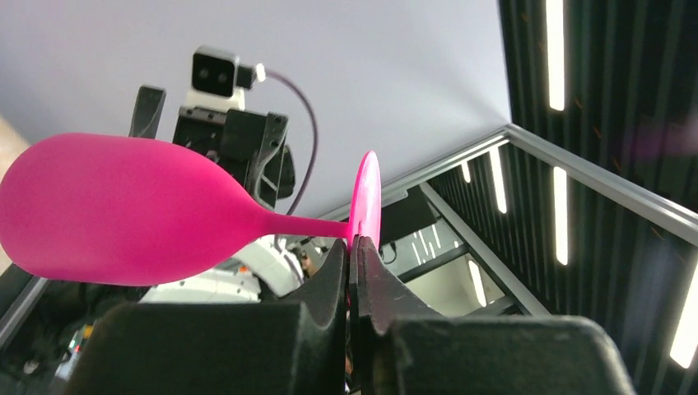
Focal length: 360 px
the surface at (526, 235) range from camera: 350.6 centimetres
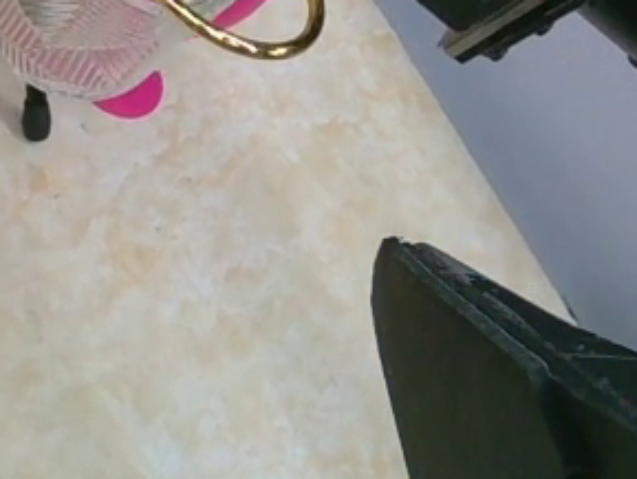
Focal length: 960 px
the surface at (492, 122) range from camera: 93.5 centimetres
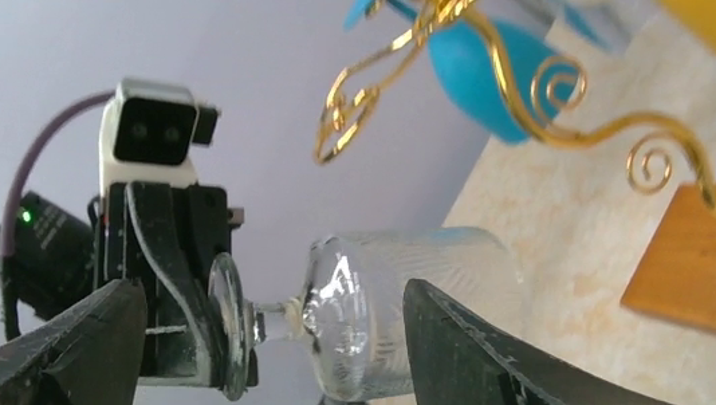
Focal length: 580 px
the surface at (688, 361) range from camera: 46.5 centimetres
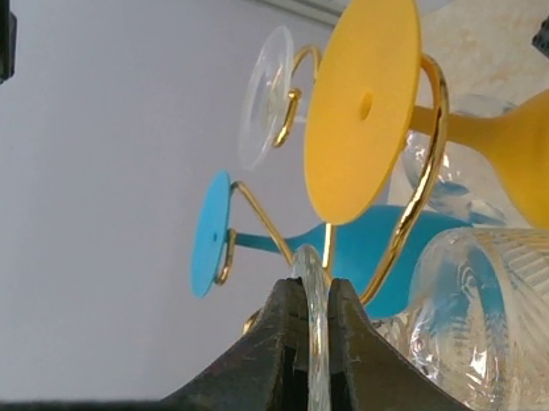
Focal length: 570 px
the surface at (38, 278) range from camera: 71.6 centimetres
